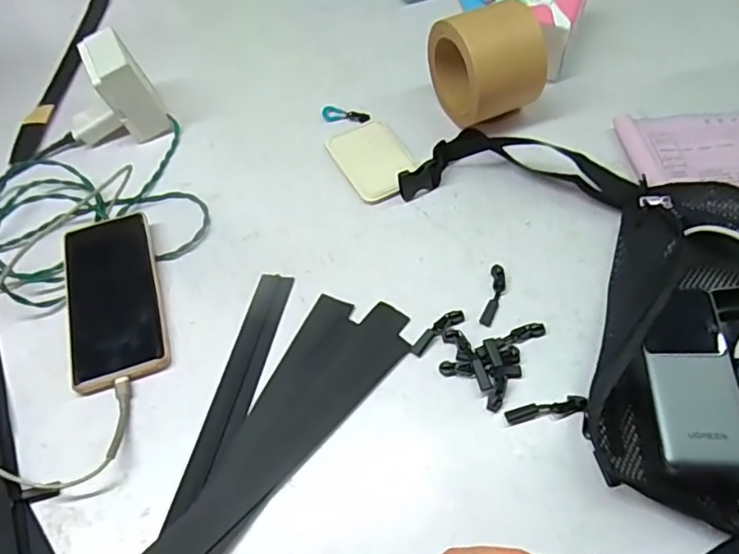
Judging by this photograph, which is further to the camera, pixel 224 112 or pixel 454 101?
pixel 224 112

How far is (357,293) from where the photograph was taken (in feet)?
1.543

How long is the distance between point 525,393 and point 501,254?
0.129m

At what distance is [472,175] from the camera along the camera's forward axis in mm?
541

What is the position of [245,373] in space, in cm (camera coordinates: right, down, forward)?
(-9.9, 7.7, 43.8)

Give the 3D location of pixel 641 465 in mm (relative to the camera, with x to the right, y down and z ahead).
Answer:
(185, 129, 374)

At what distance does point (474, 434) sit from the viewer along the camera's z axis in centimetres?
39.6

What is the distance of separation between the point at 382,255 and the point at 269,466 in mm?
203

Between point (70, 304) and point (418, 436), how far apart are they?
314 mm

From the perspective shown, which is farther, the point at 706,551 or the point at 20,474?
the point at 20,474

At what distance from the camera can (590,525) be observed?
355 mm

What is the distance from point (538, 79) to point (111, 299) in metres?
0.440

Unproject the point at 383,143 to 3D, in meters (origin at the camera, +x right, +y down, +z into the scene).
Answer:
(0.014, -0.135, 0.556)

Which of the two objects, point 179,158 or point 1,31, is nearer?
point 179,158

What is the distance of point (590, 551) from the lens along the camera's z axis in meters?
0.346

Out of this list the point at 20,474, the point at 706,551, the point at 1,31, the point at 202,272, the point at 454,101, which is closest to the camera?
the point at 706,551

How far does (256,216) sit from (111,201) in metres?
0.144

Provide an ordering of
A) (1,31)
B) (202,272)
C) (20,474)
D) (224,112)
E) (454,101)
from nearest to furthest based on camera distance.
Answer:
(20,474)
(202,272)
(454,101)
(224,112)
(1,31)

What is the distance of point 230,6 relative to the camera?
29.43 inches

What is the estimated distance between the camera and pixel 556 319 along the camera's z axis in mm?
444

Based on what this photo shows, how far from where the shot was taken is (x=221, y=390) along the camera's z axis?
16.94 inches

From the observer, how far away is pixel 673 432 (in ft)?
1.117

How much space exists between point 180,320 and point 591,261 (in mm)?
355
